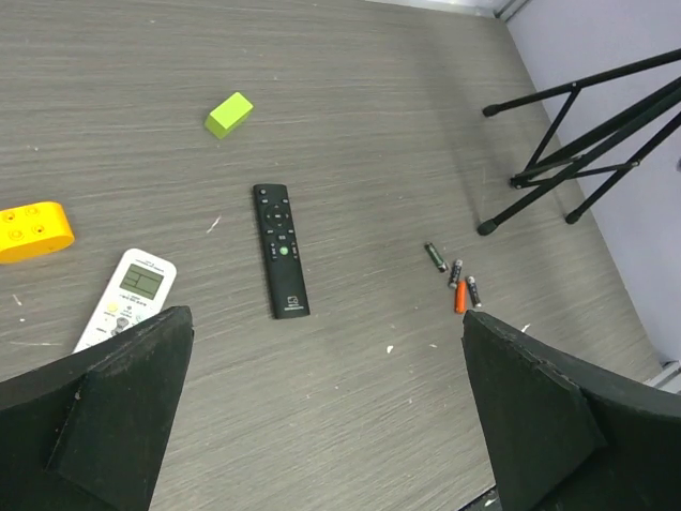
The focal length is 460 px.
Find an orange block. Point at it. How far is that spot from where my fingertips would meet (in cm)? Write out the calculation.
Where the fingertips would meet: pixel (324, 315), depth ≈ 14.9 cm
Orange block: pixel (24, 233), depth ≈ 36.9 cm
Forward = object depth - fingertip depth = 36.9 - 14.9 = 22.0 cm
Right of the fingertips ≈ -24.6 cm
Down from the fingertips ≈ -3.8 cm
Straight-line distance = √(forward² + right² + down²) = √(22.0² + (-24.6)² + (-3.8)²) = 33.2 cm
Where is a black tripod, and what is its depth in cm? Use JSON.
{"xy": [607, 129], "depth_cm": 59.4}
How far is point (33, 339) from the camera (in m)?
0.381
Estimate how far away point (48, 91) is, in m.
0.451
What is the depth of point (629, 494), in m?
0.066
